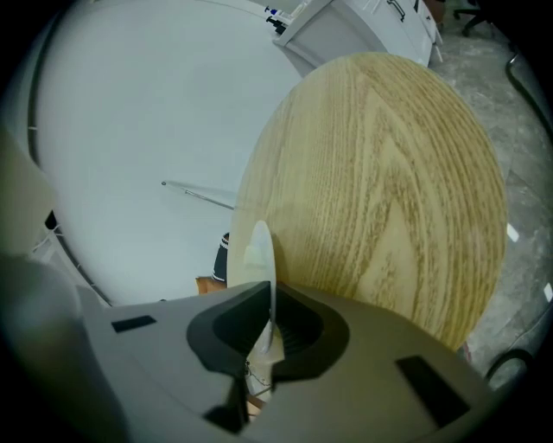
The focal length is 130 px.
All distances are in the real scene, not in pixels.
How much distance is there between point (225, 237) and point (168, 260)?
67.3 centimetres

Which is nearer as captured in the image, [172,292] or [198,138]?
[198,138]

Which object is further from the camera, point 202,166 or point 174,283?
point 174,283

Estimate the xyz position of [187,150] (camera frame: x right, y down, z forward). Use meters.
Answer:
(-0.501, -0.393, 0.611)

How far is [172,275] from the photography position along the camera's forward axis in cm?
116.5

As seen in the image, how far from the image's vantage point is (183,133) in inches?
21.69

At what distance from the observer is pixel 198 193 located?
2.547 ft

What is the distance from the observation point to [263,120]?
2.090 feet

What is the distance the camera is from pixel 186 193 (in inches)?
29.39

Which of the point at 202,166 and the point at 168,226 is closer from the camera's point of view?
the point at 202,166

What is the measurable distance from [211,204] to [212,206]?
0.060 feet

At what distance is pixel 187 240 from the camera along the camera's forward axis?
962 mm

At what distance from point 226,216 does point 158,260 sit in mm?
880

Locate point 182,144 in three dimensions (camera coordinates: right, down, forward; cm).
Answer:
(-52.4, -41.7, 58.4)

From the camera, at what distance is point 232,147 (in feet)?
2.238

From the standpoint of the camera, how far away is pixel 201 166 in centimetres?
69.1

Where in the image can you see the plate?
(262, 252)

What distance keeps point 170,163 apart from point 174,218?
1.328 ft
